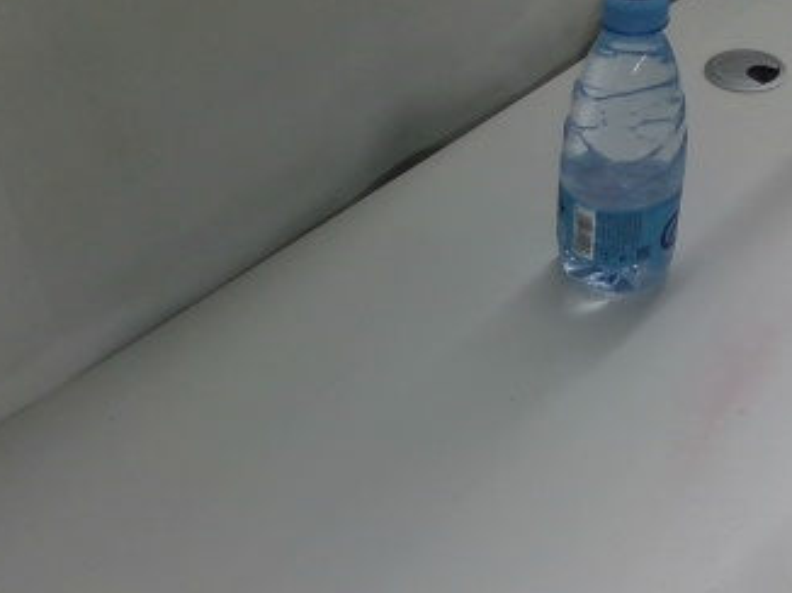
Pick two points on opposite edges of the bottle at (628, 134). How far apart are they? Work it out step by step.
True span ≈ 5.8 cm
Endpoints: (565, 130), (687, 139)
Span in pixels = √((687 - 565)² + (139 - 130)²) = 122 px
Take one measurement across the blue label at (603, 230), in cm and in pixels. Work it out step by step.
True span ≈ 6.0 cm
Endpoints: (556, 226), (673, 236)
Span in pixels = √((673 - 556)² + (236 - 226)²) = 117 px
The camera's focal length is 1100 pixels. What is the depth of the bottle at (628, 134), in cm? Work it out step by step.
Depth = focal length · true span / span in pixels = 1100 · 5.8 / 122 = 52.3 cm
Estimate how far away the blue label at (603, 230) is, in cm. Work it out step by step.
Depth = focal length · true span / span in pixels = 1100 · 6.0 / 117 = 56.4 cm
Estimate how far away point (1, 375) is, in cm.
54.1
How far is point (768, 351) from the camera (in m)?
0.55
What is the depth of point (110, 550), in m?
0.52
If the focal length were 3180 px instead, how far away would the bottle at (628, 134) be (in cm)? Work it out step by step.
Depth = focal length · true span / span in pixels = 3180 · 5.8 / 122 = 151.2 cm
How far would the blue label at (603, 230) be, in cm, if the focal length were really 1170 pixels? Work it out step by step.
Depth = focal length · true span / span in pixels = 1170 · 6.0 / 117 = 60.0 cm
